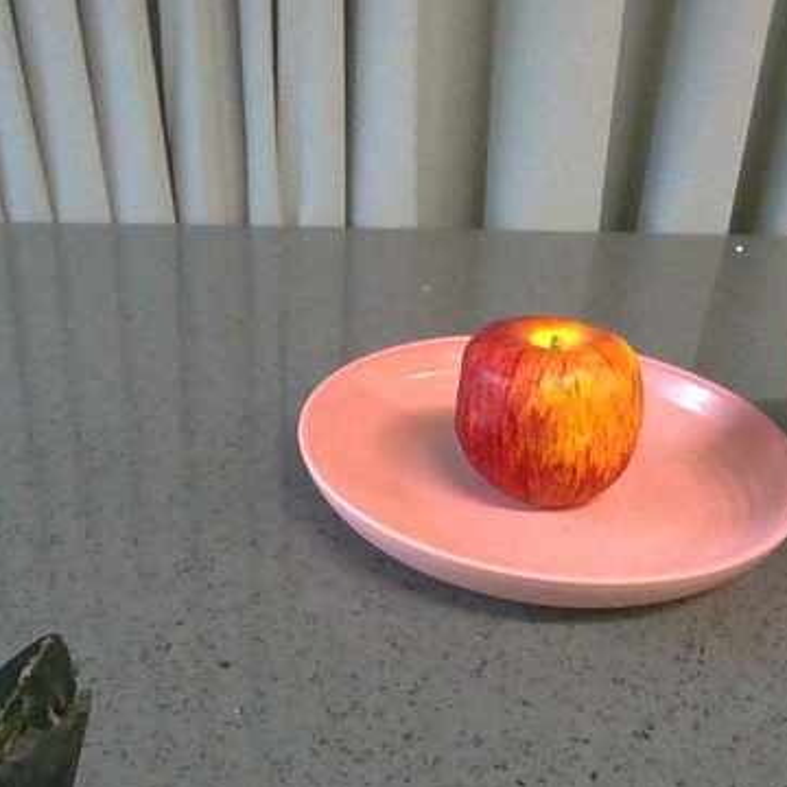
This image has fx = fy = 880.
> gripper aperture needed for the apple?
about 6.6 cm
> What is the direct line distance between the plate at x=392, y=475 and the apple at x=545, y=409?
about 7.9 cm
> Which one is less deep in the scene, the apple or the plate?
the apple
